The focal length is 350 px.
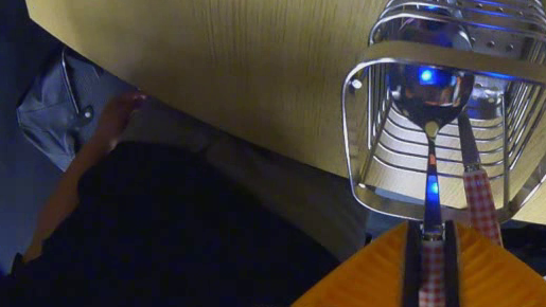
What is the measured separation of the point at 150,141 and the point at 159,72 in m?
0.09

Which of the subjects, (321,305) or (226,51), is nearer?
(321,305)

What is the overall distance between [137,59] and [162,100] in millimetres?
64

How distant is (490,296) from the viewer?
0.08 metres

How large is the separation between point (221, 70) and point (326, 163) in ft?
0.46

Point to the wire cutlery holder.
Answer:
[463, 58]

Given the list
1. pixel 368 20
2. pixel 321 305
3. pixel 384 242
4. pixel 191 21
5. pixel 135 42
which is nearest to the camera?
pixel 321 305

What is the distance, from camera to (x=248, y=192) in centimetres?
37.0

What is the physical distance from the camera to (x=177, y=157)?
38.6 centimetres

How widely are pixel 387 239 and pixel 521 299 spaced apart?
0.195 ft

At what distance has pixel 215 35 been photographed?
0.863 ft

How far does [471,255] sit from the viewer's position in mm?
102

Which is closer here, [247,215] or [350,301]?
[350,301]

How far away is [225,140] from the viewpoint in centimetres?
39.5

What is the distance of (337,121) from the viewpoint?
0.28m

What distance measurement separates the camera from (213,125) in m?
0.39

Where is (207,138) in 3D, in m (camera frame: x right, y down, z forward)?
(-0.077, -0.016, 0.400)

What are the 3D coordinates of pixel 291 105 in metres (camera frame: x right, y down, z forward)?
(0.015, -0.045, 0.287)
